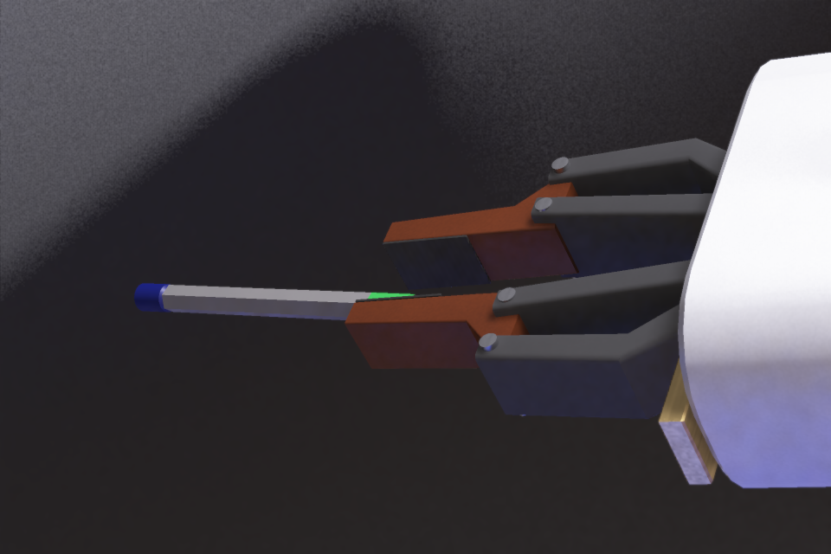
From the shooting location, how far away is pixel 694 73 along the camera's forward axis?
767 mm

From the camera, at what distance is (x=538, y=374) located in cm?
46.0

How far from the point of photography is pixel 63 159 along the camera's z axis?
1.822ft

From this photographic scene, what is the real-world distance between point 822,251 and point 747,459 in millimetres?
49

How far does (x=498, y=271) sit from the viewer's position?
511mm

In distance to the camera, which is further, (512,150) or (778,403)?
(512,150)

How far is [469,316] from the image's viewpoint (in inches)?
18.91

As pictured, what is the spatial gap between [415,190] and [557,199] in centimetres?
19.3

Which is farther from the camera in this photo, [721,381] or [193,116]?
[193,116]

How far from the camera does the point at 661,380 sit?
1.477ft

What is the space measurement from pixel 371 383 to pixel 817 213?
13.30 inches

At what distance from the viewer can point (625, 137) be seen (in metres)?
0.760

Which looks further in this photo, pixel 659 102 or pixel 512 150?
pixel 659 102

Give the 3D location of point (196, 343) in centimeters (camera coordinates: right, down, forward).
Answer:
(-7.1, 2.2, 65.0)

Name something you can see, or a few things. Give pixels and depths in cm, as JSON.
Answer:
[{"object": "pencil", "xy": [250, 300], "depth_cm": 53.2}]

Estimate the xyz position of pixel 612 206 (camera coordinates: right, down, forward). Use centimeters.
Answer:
(4.8, -1.7, 48.4)

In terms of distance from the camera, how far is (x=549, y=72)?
2.287 ft

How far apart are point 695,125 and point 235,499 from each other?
23.5 cm
